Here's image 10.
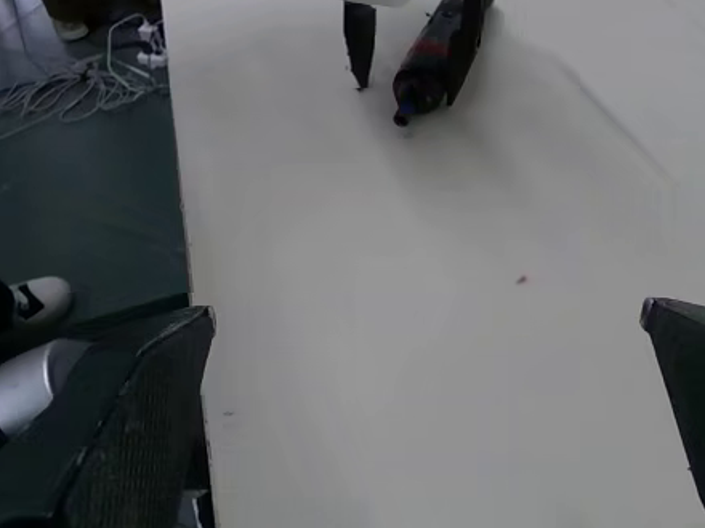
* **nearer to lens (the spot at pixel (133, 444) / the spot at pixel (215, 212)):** The spot at pixel (133, 444).
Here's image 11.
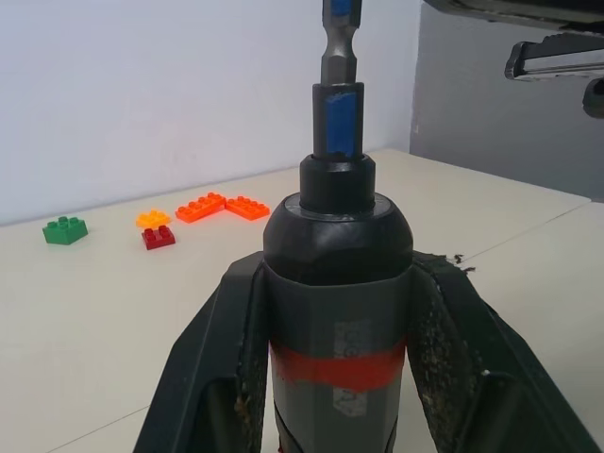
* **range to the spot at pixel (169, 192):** 24 in.
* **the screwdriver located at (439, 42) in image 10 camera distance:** 15 in.
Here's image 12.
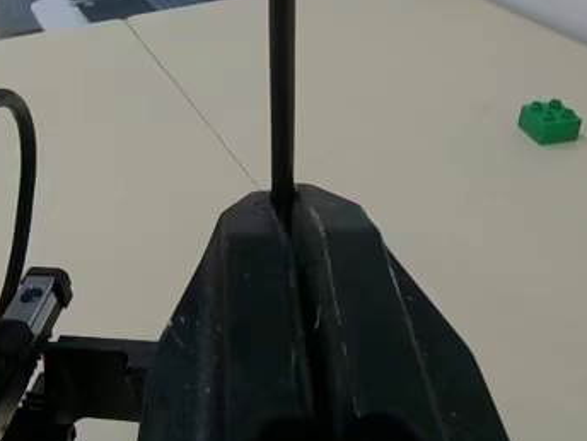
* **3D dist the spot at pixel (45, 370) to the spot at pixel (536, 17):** 27 in.
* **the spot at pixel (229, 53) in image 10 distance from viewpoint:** 18 in.
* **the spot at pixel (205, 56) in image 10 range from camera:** 18 in.
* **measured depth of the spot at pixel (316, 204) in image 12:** 3 in.
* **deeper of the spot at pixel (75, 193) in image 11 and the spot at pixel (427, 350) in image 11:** The spot at pixel (75, 193) in image 11.
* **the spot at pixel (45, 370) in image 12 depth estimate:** 7 in.
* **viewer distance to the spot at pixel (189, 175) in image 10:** 15 in.
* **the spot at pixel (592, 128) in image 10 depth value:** 15 in.
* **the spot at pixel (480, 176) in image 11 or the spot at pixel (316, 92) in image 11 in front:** The spot at pixel (316, 92) in image 11.
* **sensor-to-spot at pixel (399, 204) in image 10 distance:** 14 in.
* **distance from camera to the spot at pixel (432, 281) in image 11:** 3 in.
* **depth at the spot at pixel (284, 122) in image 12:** 4 in.
